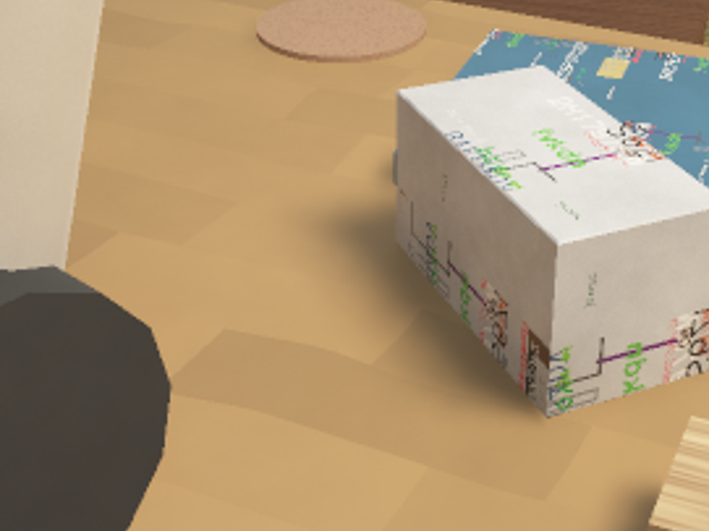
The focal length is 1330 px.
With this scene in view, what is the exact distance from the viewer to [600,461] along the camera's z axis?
0.446m

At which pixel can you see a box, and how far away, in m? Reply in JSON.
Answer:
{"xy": [558, 236], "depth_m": 0.432}

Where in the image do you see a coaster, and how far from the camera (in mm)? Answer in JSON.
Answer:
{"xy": [341, 30], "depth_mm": 774}

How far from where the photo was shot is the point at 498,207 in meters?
0.466

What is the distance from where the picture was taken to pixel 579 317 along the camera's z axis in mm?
449

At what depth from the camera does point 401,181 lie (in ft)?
1.807

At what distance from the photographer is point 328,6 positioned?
2.651 ft

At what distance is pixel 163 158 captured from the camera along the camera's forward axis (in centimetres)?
64.5

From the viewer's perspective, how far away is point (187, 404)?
1.575ft
